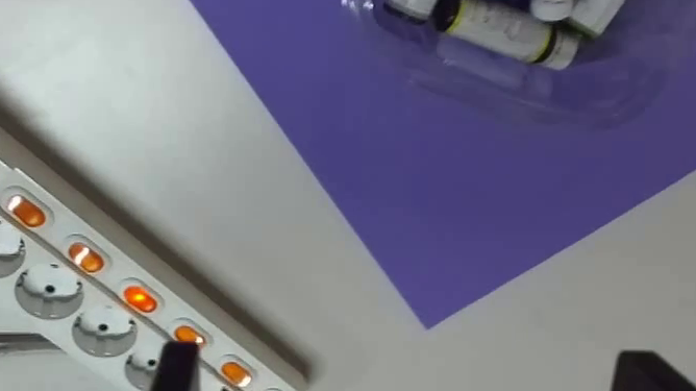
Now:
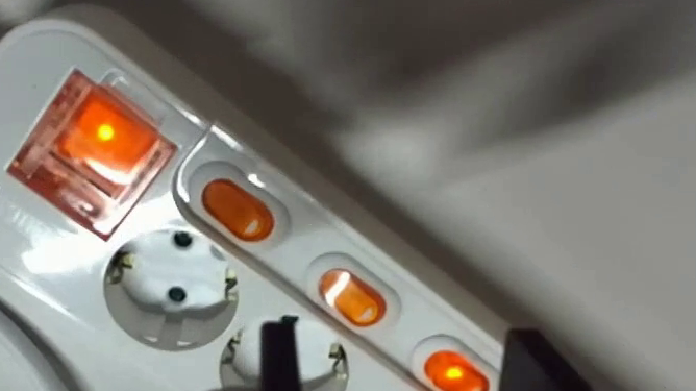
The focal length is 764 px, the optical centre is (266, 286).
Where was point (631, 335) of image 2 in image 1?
[244, 280]
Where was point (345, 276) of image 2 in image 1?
[83, 247]
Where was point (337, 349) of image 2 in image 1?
[78, 282]
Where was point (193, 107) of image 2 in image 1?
[3, 160]
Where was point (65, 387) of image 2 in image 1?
out of view
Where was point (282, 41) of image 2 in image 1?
[56, 118]
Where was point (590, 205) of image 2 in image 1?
[219, 214]
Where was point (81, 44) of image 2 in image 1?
out of view
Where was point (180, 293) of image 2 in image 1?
out of view
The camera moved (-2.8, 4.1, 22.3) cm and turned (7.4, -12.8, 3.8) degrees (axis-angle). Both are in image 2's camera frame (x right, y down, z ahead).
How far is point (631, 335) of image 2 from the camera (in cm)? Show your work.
Match in image 1: (244, 280)
Lens distortion: small
Corrected for the turn = (244, 280) rotated by (-7.4, 12.8, -3.8) degrees = (420, 376)
Disparity in x = 420 - 631 = -211 px
Pixels from centre = 420 - 266 = 154 px
Depth = (focal length * move right - pixels from centre * move ahead) / disparity = (764 * (-2.8) - 154 * 22.3) / (-211) = (-2139.2 - 3434.2) / (-211) = -5573.4 / (-211) = 26.4 cm
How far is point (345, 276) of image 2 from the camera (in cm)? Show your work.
Match in image 1: (83, 247)
Lens distortion: small
Corrected for the turn = (83, 247) rotated by (-7.4, 12.8, -3.8) degrees = (258, 352)
Disparity in x = 258 - 345 = -87 px
Pixels from centre = 258 - 266 = -8 px
Depth = (focal length * move right - pixels from centre * move ahead) / disparity = (764 * (-2.8) - (-8) * 22.3) / (-87) = (-2139.2 - (-178.4)) / (-87) = -1960.8 / (-87) = 22.5 cm
